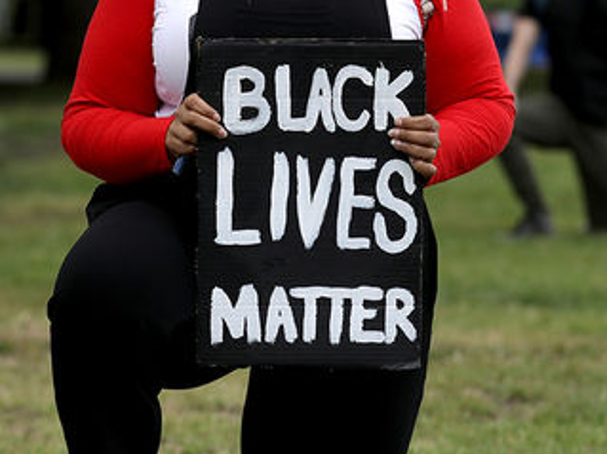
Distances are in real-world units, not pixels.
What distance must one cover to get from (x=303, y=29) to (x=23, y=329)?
4810 mm

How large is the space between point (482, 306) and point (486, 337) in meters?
0.91

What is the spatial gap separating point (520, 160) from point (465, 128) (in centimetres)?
825

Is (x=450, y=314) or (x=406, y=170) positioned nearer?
(x=406, y=170)

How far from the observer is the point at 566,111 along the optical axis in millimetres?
12096

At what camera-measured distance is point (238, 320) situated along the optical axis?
3997 millimetres

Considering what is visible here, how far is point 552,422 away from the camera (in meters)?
6.83

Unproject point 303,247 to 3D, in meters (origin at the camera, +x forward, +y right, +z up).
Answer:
(4.00, 0.00, -0.04)

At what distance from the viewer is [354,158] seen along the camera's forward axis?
4003 millimetres

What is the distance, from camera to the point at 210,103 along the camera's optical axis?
3.97 meters

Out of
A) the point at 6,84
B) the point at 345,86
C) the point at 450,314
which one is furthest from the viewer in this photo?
the point at 6,84

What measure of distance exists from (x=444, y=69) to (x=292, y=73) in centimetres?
44

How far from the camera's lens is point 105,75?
4189 millimetres

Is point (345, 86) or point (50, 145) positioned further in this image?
point (50, 145)

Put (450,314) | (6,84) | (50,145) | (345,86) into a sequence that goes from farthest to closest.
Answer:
(6,84)
(50,145)
(450,314)
(345,86)

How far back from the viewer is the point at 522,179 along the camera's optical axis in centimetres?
1249

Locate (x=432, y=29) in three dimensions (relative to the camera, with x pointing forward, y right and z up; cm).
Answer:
(427, 26, 40)

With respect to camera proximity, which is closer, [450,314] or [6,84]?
[450,314]

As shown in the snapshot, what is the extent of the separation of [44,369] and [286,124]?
3.98m

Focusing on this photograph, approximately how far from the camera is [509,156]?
40.3ft

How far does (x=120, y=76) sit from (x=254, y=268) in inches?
19.7

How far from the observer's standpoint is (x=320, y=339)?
400 cm

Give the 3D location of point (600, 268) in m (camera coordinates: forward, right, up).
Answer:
(10.90, 1.51, -0.21)
